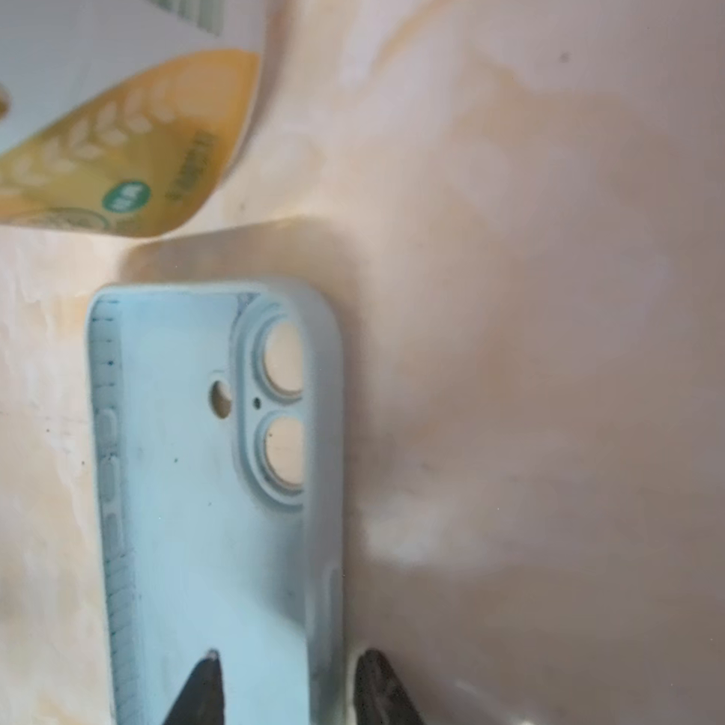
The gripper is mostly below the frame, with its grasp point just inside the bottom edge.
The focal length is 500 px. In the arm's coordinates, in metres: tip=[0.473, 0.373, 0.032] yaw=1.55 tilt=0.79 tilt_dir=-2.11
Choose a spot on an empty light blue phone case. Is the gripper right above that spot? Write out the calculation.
Empty light blue phone case: at (197, 473)
Spot straight below the gripper: (301, 666)
Gap right in the image ≈ -0.036 m
Gap up in the image ≈ 0.029 m
Image right, in the arm's axes = (cos(yaw), sin(yaw)) = (cos(1.55), sin(1.55)) = (0.021, 1.000)
Image up, in the arm's axes = (-sin(yaw), cos(yaw)) = (-1.000, 0.021)
Move = gap right × image right + gap up × image up = -0.036 × (0.021, 1.000) + 0.029 × (-1.000, 0.021) = (-0.030, -0.035) m
Target = tip + move = (0.473, 0.373) + (-0.030, -0.035) = (0.443, 0.338) m
Distance to move = √((-0.030)² + (-0.035)²) = 0.046 m
Lined up (within 0.02 m)? 0.046 ≥ 0.02, so no
